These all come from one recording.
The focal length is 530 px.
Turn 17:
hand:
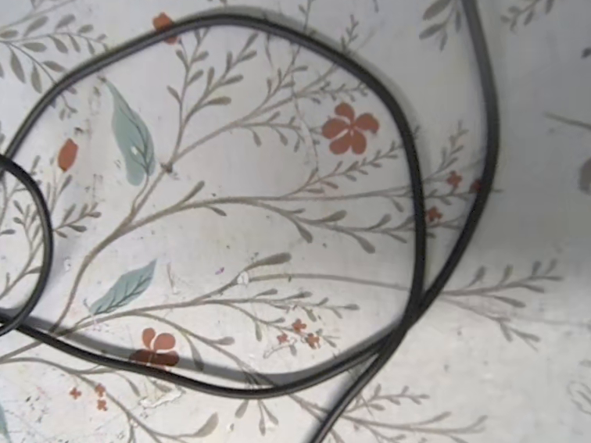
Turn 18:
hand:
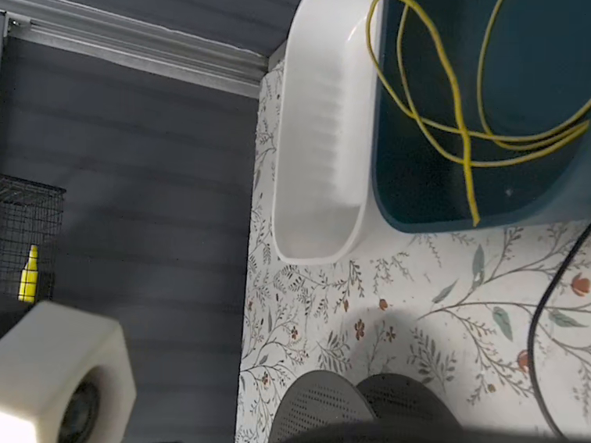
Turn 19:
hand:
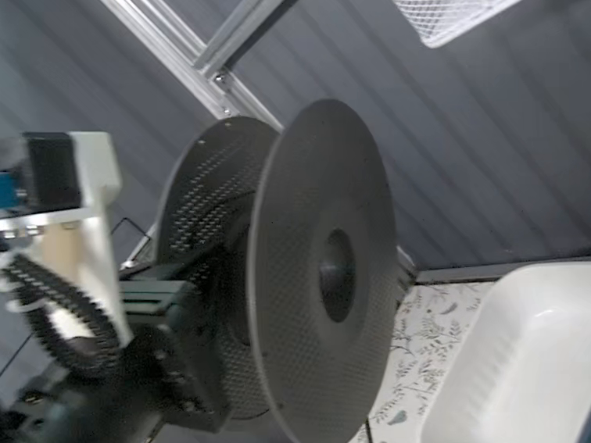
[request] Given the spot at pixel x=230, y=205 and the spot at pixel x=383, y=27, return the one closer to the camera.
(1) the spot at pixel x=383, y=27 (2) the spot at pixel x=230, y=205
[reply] 2
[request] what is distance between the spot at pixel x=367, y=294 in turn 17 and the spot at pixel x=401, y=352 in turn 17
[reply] 1.9 cm
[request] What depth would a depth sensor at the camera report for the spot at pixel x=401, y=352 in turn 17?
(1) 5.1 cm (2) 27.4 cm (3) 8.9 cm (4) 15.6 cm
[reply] 4
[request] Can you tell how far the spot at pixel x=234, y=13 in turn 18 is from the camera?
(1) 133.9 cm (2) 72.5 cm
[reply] 2
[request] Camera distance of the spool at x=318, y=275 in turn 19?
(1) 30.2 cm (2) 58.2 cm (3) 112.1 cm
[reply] 1
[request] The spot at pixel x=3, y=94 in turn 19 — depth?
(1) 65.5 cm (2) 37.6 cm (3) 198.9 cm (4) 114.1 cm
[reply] 1
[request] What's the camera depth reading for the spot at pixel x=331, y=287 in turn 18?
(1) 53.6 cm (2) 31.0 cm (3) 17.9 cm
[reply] 1
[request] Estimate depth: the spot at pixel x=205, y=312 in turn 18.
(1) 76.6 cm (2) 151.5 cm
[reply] 1
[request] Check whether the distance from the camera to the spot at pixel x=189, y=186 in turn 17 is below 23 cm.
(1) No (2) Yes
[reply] 2
